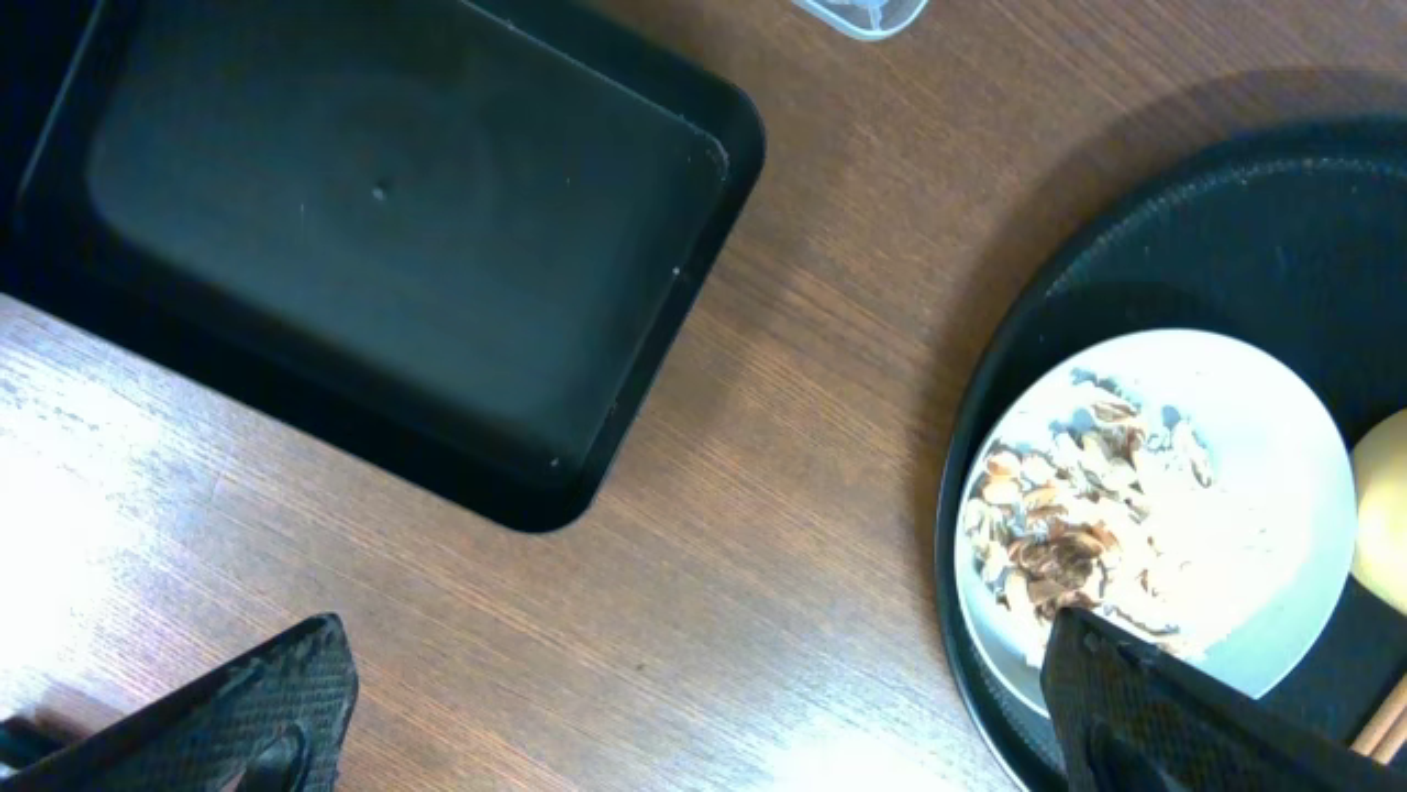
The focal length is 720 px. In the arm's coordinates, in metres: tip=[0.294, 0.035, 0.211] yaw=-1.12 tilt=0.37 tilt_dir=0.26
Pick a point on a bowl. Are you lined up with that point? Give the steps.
Bowl: at (1194, 375)
Going straight down, the gripper lands at: (666, 427)
Offset right in the picture ~ 0.239 m
Offset up in the picture ~ 0.025 m
Picture right, in the arm's axes = (cos(yaw), sin(yaw)) = (cos(-1.12), sin(-1.12)) = (0.436, -0.900)
Picture up, in the arm's axes = (-sin(yaw), cos(yaw)) = (0.900, 0.436)
Move = offset right * picture right + offset up * picture up = 0.239 * (0.436, -0.900) + 0.025 * (0.900, 0.436) = (0.127, -0.204) m
Target = tip + move = (0.294, 0.035) + (0.127, -0.204) = (0.421, -0.169) m
Distance to move = sqrt(0.127**2 + (-0.204)**2) = 0.240 m
Lined up (within 0.02 m)? 0.240 >= 0.02, so no
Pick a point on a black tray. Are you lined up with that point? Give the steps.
Black tray: at (1247, 251)
Going straight down, the gripper lands at: (666, 427)
Offset right in the picture ~ 0.266 m
Offset up in the picture ~ 0.082 m
Picture right, in the arm's axes = (cos(yaw), sin(yaw)) = (cos(-1.12), sin(-1.12)) = (0.436, -0.900)
Picture up, in the arm's axes = (-sin(yaw), cos(yaw)) = (0.900, 0.436)
Move = offset right * picture right + offset up * picture up = 0.266 * (0.436, -0.900) + 0.082 * (0.900, 0.436) = (0.190, -0.204) m
Target = tip + move = (0.294, 0.035) + (0.190, -0.204) = (0.484, -0.169) m
Distance to move = sqrt(0.190**2 + (-0.204)**2) = 0.279 m
Lined up (within 0.02 m)? 0.279 >= 0.02, so no
